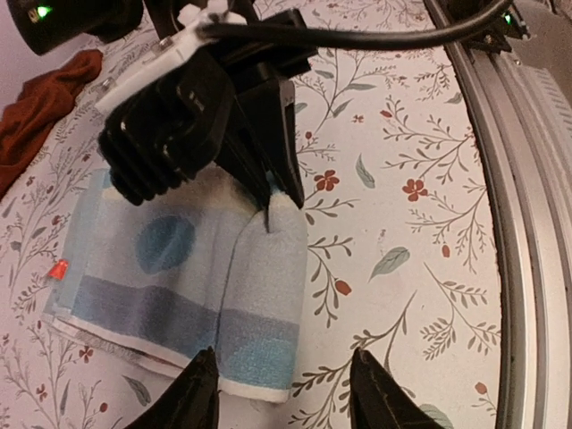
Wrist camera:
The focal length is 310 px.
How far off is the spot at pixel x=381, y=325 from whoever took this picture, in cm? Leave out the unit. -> 15.7
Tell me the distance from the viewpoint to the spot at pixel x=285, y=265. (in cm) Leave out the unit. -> 15.5
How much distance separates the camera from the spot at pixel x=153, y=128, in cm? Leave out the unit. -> 6.9
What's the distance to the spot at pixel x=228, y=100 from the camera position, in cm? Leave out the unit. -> 9.0
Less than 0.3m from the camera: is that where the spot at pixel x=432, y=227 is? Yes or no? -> yes
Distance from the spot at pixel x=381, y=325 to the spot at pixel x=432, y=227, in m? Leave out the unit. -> 0.072
